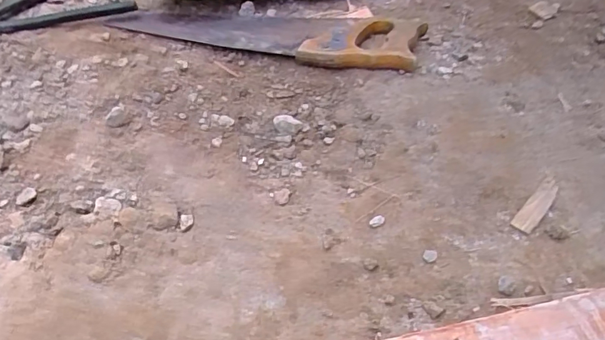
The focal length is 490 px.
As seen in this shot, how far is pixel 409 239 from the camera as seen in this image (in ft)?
1.730

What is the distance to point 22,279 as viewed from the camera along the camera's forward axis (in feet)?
1.607

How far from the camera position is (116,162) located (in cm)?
59.1

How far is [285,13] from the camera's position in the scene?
79.2cm

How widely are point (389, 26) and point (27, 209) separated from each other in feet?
1.793

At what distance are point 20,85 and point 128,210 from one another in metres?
0.299

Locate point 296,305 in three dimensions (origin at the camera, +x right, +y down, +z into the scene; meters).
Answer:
(-0.006, 0.133, 0.475)

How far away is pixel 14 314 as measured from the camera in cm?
46.5

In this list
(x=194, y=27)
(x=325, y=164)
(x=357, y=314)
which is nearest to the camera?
(x=357, y=314)

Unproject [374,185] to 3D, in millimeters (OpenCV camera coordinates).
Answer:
(84, 18, 568)

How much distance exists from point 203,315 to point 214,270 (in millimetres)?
49

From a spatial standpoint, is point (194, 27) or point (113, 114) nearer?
point (113, 114)

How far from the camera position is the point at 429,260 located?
20.12 inches

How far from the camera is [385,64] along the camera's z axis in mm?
679

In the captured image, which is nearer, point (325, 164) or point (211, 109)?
point (325, 164)

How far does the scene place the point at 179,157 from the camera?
1.958 ft

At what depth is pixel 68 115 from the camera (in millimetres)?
642

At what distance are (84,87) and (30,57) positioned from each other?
0.123 metres

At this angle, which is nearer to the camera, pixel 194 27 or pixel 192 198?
pixel 192 198

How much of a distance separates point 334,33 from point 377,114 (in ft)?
0.528

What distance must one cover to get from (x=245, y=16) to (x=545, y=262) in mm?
563

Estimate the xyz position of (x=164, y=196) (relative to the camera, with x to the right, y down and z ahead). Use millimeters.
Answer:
(-158, 30, 554)

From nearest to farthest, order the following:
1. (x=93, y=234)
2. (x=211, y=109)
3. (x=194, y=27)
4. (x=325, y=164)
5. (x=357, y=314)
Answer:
(x=357, y=314) < (x=93, y=234) < (x=325, y=164) < (x=211, y=109) < (x=194, y=27)
